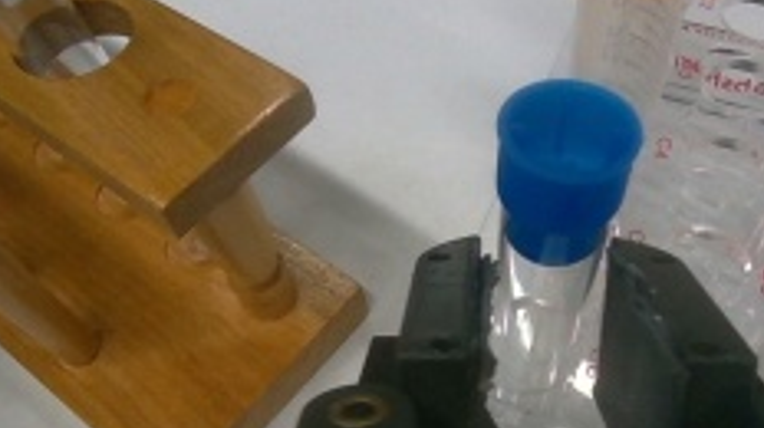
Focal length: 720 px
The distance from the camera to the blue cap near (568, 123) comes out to 69 mm.
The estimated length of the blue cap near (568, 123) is 19 mm.
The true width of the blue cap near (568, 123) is 12 mm.
